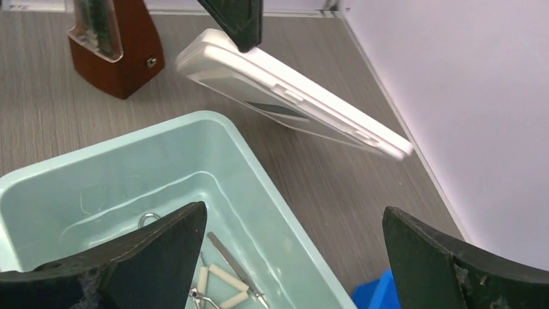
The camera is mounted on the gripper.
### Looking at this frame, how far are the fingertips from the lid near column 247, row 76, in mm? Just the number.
120

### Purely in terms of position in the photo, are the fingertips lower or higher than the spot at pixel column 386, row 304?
higher

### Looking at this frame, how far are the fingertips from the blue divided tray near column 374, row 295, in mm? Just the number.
257

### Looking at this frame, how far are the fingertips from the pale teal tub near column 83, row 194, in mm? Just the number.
261

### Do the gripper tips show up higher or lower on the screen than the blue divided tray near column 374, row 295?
higher

